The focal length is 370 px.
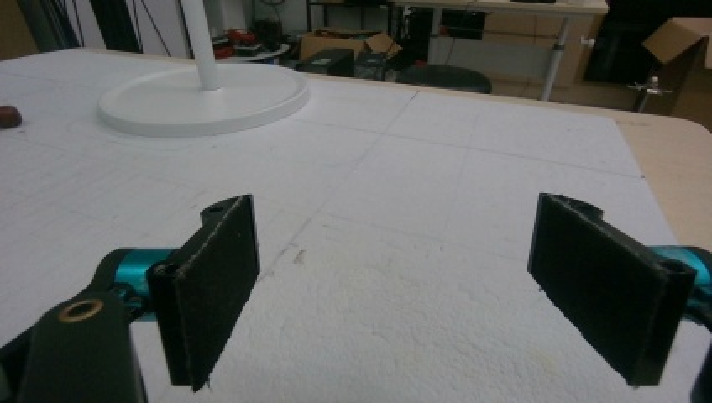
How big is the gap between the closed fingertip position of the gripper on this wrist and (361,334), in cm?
6.2

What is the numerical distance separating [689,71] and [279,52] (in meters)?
2.567

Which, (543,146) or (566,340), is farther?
(543,146)

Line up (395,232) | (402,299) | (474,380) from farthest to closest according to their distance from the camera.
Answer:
(395,232)
(402,299)
(474,380)

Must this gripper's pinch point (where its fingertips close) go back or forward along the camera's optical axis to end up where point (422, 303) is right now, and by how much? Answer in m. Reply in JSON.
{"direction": "forward", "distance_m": 0.051}

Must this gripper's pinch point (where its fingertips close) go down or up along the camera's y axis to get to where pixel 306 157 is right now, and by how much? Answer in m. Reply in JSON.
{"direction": "up", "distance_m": 0.040}

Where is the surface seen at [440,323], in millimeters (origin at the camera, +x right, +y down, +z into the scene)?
(36, 52, 155)

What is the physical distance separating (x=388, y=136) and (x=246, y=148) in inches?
4.64

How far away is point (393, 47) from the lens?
8.466ft

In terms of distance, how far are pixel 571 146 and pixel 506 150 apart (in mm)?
58

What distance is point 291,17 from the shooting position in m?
3.286

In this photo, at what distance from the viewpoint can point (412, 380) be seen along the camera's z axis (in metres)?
0.134

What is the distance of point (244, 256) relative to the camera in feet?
0.298

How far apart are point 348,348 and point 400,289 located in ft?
0.128

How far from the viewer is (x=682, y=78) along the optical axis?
1.549 metres

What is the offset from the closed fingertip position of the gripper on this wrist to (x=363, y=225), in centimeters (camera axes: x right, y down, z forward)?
(-0.5, 0.8, 9.8)

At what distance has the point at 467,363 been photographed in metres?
0.140

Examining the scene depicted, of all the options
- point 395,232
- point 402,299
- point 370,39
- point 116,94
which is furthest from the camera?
point 370,39

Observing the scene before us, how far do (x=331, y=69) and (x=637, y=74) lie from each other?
1.802 meters

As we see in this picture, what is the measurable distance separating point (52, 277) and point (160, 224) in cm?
5.4

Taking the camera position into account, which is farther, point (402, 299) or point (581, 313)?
point (402, 299)

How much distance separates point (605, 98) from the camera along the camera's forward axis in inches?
86.28

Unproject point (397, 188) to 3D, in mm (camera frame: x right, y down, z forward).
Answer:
(27, -8, 244)

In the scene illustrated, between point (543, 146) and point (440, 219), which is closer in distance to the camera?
point (440, 219)

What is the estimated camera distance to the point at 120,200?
229 mm

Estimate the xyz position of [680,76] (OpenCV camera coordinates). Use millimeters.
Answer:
(1409, -540, 1574)

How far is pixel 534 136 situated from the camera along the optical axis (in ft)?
1.039
